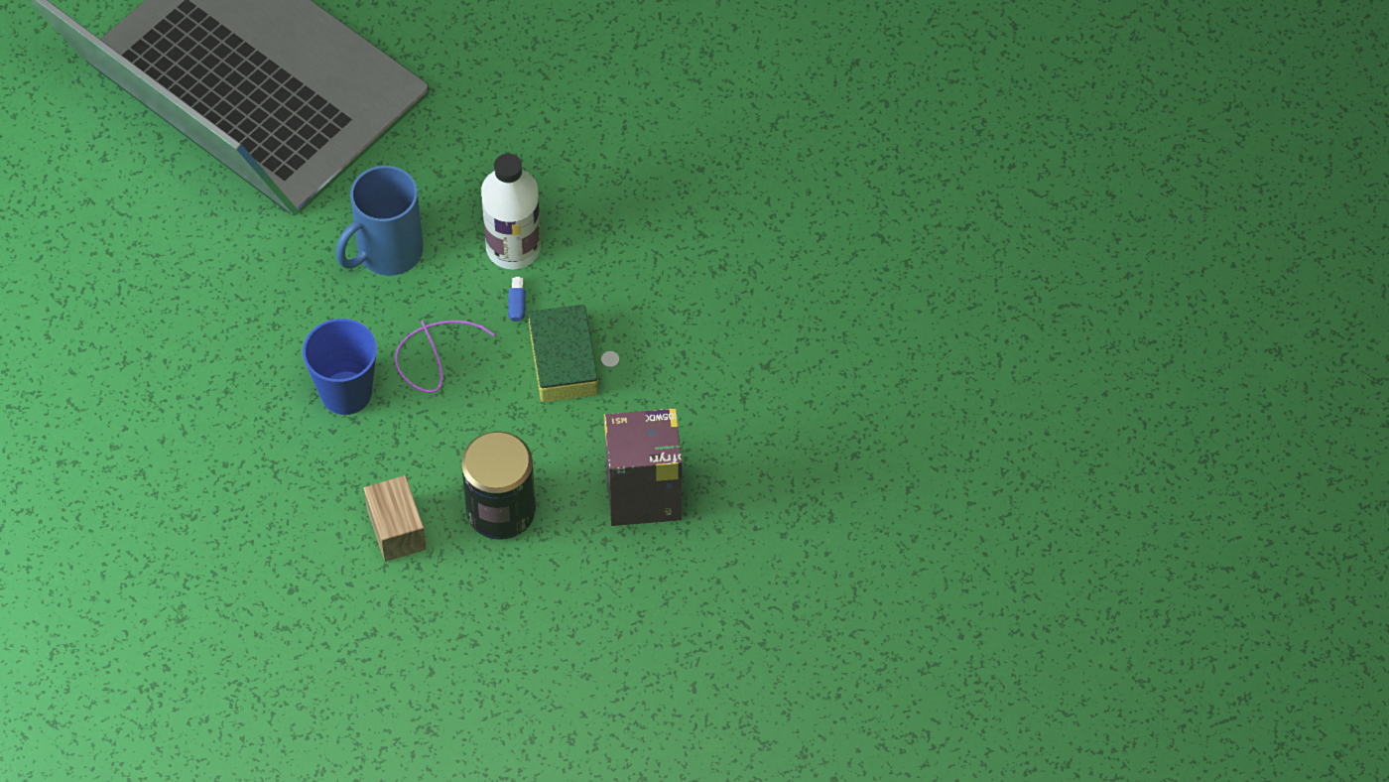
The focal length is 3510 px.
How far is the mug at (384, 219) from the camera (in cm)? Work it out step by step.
Real span ~ 12.1 cm
Edge pixels: (375, 272), (395, 167)
Apparent span = sqrt((395 - 375)**2 + (272 - 167)**2) = 107 px
Distance = focal length * real span / apparent span = 3510 * 12.1 / 107 = 396.9 cm
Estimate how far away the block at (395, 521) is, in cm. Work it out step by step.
Real span ~ 8.2 cm
Edge pixels: (382, 481), (407, 554)
Apparent span = sqrt((407 - 382)**2 + (554 - 481)**2) = 77 px
Distance = focal length * real span / apparent span = 3510 * 8.2 / 77 = 373.8 cm
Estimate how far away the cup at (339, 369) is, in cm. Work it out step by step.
Real span ~ 10.3 cm
Edge pixels: (339, 319), (339, 414)
Apparent span = 414 - 319 = 95 px
Distance = focal length * real span / apparent span = 3510 * 10.3 / 95 = 380.6 cm
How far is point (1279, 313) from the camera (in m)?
3.889
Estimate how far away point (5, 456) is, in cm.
378.5
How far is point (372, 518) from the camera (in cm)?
371.5
